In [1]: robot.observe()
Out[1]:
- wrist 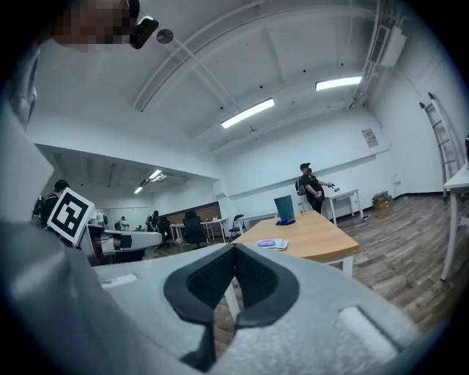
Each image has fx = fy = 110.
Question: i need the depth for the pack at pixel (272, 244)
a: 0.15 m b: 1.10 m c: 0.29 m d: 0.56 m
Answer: d: 0.56 m

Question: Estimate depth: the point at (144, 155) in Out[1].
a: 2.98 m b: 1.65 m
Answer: b: 1.65 m

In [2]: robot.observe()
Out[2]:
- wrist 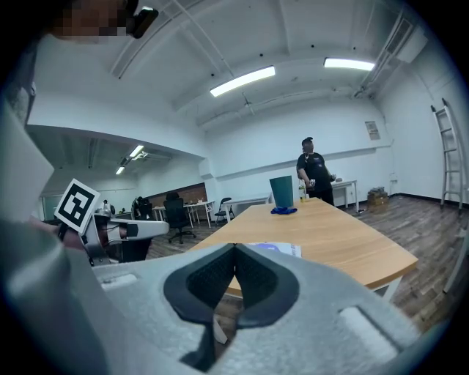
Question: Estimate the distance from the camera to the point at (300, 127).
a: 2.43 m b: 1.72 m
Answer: a: 2.43 m

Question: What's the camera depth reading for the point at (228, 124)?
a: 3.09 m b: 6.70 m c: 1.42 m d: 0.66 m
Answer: a: 3.09 m

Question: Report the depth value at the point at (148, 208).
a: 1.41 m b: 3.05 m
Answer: b: 3.05 m

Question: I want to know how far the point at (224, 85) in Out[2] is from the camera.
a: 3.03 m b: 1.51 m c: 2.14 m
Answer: b: 1.51 m

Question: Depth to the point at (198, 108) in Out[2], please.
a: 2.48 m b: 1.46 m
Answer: a: 2.48 m

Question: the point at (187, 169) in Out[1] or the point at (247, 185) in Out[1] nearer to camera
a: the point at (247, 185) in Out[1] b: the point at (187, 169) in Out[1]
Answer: b: the point at (187, 169) in Out[1]

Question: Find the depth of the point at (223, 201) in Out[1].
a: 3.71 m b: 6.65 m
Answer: a: 3.71 m

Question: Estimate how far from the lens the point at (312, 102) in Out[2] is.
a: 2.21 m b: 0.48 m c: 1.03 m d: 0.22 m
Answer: a: 2.21 m

